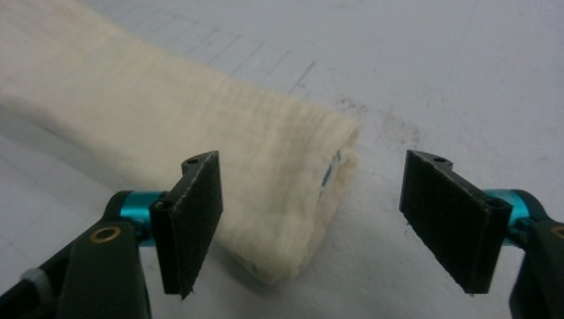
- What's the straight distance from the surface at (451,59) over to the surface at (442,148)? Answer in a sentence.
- Taking depth into account, the surface at (451,59) and the surface at (442,148) are 0.073 m apart.
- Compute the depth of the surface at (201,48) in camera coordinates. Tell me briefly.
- The depth of the surface at (201,48) is 0.193 m.
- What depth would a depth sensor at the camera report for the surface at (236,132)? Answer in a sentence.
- Relative to the camera, the surface at (236,132) sits at a depth of 0.131 m.
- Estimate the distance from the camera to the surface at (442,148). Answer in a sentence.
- The camera sees the surface at (442,148) at a depth of 0.140 m.
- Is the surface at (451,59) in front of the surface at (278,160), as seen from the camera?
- Nope
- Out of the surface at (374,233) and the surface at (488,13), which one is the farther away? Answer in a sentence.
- Of the surface at (374,233) and the surface at (488,13), the one with the larger depth is the surface at (488,13).
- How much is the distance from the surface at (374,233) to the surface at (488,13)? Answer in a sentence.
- From the surface at (374,233) to the surface at (488,13) it is 0.193 m.
